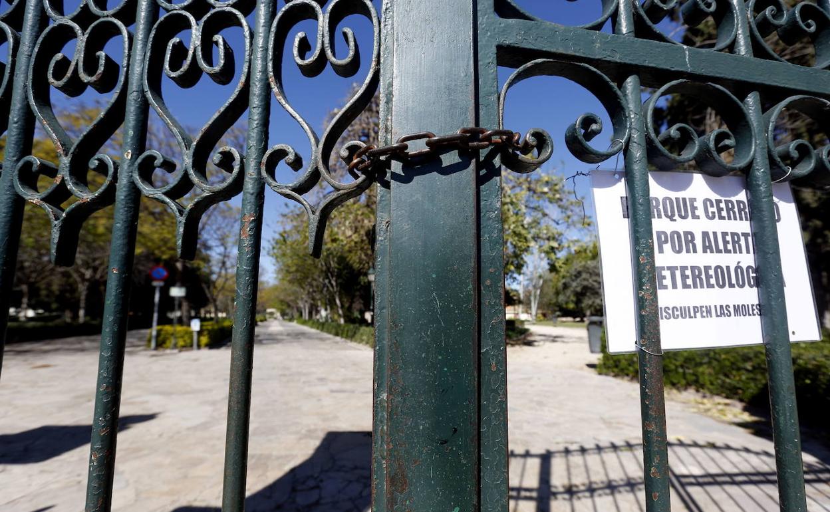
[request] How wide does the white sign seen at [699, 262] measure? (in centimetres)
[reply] 29.2 centimetres.
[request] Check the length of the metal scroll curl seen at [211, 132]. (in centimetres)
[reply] 29.6 centimetres.
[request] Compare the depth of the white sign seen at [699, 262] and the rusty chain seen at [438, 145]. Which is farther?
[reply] The white sign.
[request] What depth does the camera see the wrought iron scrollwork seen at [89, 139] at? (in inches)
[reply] 23.5 inches.
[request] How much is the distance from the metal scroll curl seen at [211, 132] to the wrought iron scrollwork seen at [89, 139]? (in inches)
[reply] 6.4 inches.
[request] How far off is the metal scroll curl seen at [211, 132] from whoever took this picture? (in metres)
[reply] 0.570 metres.
